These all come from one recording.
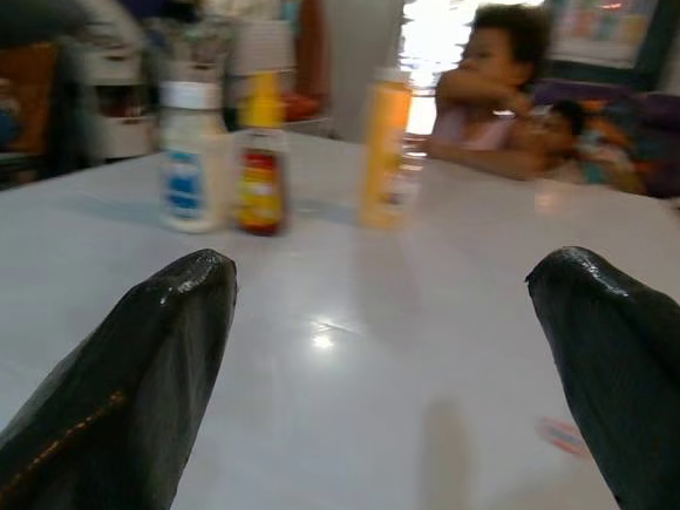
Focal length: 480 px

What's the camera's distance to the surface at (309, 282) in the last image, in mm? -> 395
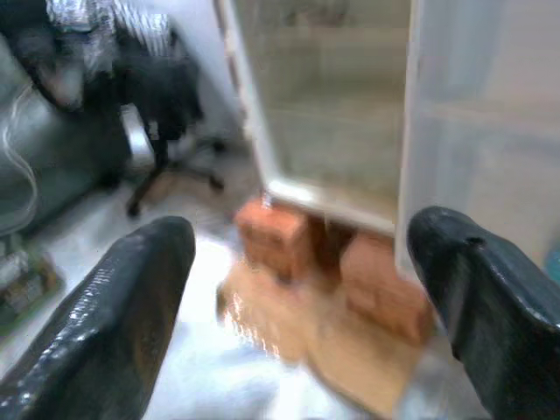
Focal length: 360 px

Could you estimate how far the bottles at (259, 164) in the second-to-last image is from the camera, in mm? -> 451
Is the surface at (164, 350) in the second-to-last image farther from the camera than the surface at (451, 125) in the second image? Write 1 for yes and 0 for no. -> 0
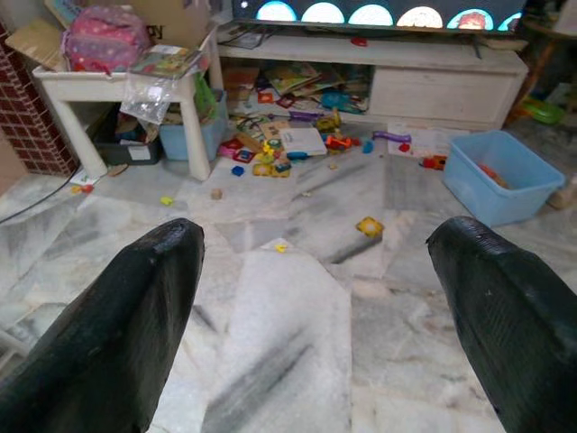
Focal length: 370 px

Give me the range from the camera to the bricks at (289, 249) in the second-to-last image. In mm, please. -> 959
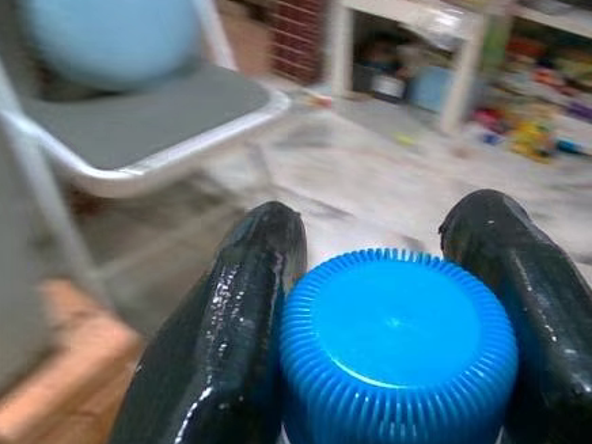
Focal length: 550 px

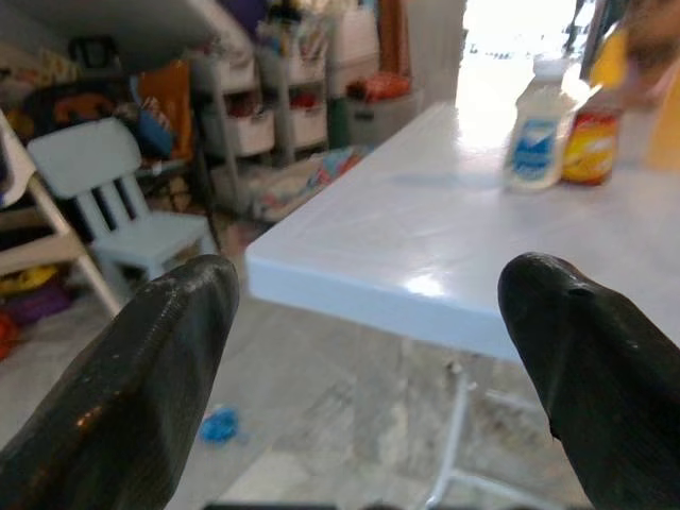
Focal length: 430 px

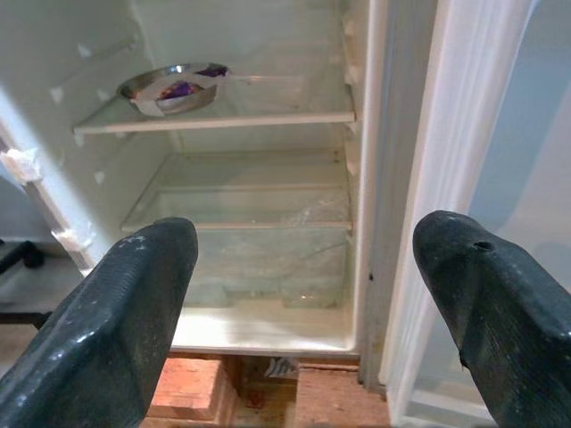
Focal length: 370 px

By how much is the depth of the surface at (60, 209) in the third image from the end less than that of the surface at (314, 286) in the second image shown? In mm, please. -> 149
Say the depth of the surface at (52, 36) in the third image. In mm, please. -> 1182
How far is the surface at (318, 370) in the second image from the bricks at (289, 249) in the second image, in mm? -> 306
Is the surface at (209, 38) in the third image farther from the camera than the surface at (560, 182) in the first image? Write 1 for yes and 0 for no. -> 1
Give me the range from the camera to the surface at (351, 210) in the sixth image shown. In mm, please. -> 574
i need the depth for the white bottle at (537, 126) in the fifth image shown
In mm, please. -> 464
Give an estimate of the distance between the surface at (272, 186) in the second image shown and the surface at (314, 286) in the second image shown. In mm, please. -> 319
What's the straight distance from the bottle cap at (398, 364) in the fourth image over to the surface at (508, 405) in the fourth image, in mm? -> 15
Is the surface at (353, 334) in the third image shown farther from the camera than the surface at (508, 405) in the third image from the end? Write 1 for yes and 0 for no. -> 1
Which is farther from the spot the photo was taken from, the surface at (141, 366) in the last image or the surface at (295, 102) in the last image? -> surface at (295, 102) in the last image
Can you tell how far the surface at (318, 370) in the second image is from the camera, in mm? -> 871
